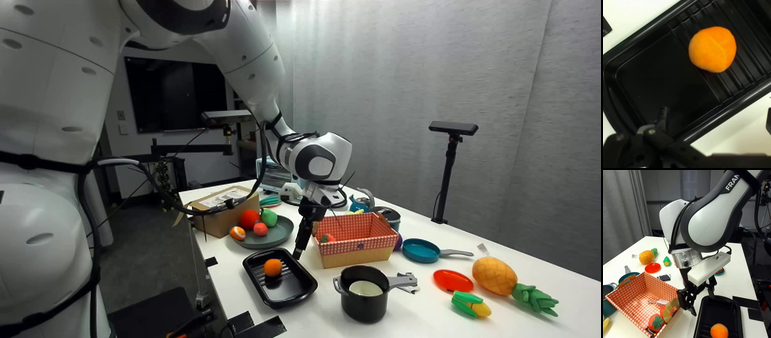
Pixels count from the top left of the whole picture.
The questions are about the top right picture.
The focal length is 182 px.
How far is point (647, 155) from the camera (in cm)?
11.5
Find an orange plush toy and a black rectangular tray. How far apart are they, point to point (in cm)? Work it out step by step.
Orange plush toy: at (713, 49), depth ≈ 20.2 cm
Black rectangular tray: at (760, 93), depth ≈ 21.8 cm
Offset across the image ≈ 7.7 cm
Depth offset = 21.8 - 20.2 = 1.6 cm
Straight-line distance = √(offset across the image² + depth offset²) = √(7.7² + 1.6²) = 7.9 cm
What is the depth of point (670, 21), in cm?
23.3
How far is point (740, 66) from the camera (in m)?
0.243
